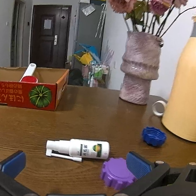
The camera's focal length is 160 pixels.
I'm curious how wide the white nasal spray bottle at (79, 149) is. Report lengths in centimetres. 3.6 centimetres
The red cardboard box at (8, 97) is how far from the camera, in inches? 14.8 inches
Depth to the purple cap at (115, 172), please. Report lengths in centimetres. 19.6 centimetres
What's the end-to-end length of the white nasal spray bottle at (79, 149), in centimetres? 10.0 centimetres
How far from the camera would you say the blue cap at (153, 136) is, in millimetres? 290 millimetres
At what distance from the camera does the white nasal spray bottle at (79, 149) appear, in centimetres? 22.9 centimetres
